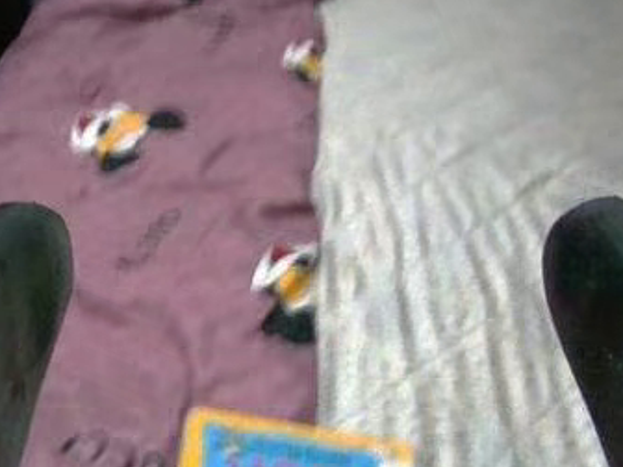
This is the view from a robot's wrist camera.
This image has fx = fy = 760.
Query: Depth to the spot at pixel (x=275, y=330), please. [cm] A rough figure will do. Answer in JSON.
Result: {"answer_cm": 60}
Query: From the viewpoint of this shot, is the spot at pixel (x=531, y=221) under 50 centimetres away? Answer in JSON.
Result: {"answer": false}
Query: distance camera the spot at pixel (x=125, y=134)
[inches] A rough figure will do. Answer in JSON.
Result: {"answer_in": 34}
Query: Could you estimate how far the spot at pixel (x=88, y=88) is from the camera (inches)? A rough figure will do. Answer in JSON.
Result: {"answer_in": 37}
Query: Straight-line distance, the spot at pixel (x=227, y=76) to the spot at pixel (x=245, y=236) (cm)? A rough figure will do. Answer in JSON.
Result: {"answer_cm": 35}
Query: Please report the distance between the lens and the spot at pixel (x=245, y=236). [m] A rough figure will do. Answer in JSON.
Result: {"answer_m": 0.70}
